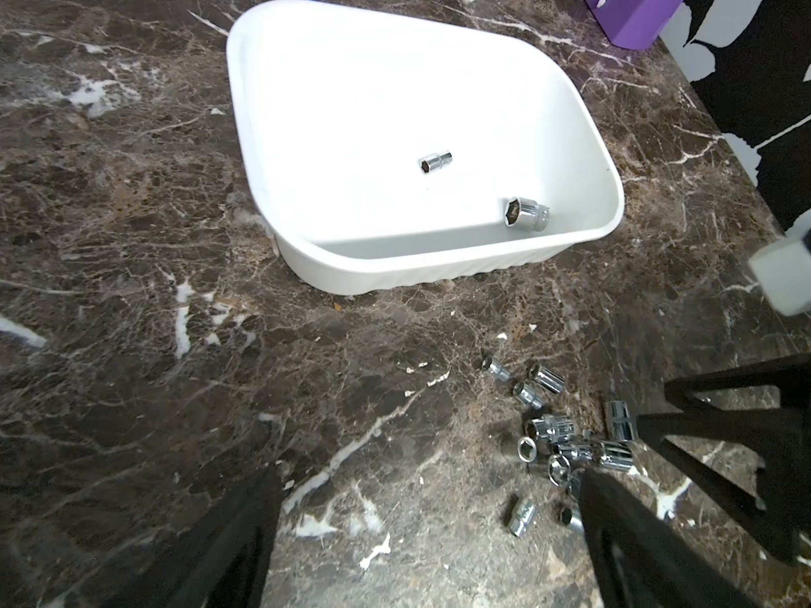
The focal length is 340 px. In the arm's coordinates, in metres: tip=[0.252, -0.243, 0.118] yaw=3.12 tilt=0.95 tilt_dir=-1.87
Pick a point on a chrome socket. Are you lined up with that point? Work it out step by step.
Chrome socket: at (525, 393)
Going straight down, the gripper lands at: (366, 476)
Offset right in the picture ≈ 0.103 m
Offset up in the picture ≈ 0.045 m
Picture right, in the arm's axes = (cos(yaw), sin(yaw)) = (cos(3.12), sin(3.12)) = (-1.000, 0.022)
Picture up, in the arm's axes = (-sin(yaw), cos(yaw)) = (-0.022, -1.000)
Move = offset right × picture right + offset up × picture up = 0.103 × (-1.000, 0.022) + 0.045 × (-0.022, -1.000) = (-0.104, -0.043) m
Goal = tip + move = (0.252, -0.243) + (-0.104, -0.043) = (0.148, -0.286) m
Distance to move = √((-0.104)² + (-0.043)²) = 0.113 m
Lined up (within 0.02 m)? 0.113 ≥ 0.02, so no
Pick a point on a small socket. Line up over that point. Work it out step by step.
Small socket: at (434, 161)
Going straight down, the gripper lands at: (366, 476)
Offset right in the picture ≈ 0.034 m
Offset up in the picture ≈ 0.206 m
Picture right, in the arm's axes = (cos(yaw), sin(yaw)) = (cos(3.12), sin(3.12)) = (-1.000, 0.022)
Picture up, in the arm's axes = (-sin(yaw), cos(yaw)) = (-0.022, -1.000)
Move = offset right × picture right + offset up × picture up = 0.034 × (-1.000, 0.022) + 0.206 × (-0.022, -1.000) = (-0.039, -0.205) m
Goal = tip + move = (0.252, -0.243) + (-0.039, -0.205) = (0.213, -0.448) m
Distance to move = √((-0.039)² + (-0.205)²) = 0.209 m
Lined up to begin with (within 0.02 m)? 0.209 ≥ 0.02, so no
